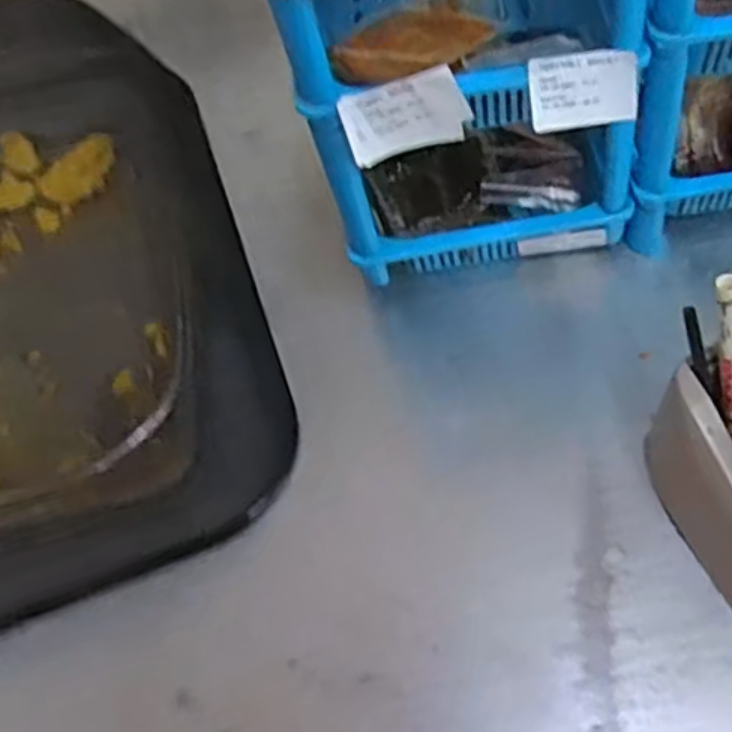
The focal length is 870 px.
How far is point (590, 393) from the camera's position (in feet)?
1.869

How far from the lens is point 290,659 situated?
1.734 ft

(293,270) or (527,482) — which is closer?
(527,482)

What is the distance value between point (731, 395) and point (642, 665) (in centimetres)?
16.1

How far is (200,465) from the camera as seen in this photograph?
59.8 cm

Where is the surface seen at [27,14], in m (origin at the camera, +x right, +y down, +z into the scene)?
(-0.254, -0.275, 0.729)

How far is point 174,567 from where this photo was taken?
1.868 ft

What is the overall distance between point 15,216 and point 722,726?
620mm

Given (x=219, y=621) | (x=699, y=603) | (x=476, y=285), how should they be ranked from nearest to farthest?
(x=699, y=603) → (x=219, y=621) → (x=476, y=285)

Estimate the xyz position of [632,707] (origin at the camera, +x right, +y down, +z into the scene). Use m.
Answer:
(0.148, 0.188, 0.477)

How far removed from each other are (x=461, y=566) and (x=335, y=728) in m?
0.110

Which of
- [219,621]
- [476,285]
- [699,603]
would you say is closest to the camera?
[699,603]

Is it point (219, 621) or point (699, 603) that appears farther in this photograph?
point (219, 621)

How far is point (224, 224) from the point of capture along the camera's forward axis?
26.93 inches

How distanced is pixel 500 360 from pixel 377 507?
0.129 m

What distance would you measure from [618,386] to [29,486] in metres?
0.379

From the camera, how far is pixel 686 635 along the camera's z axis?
486mm

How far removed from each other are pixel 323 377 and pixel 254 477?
8.1cm

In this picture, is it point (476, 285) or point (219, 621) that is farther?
point (476, 285)

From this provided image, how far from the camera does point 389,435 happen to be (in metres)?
0.593

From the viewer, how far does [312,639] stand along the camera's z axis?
53.3 centimetres

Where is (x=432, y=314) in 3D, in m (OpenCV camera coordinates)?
(0.052, -0.038, 0.642)

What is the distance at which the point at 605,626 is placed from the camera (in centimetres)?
49.9
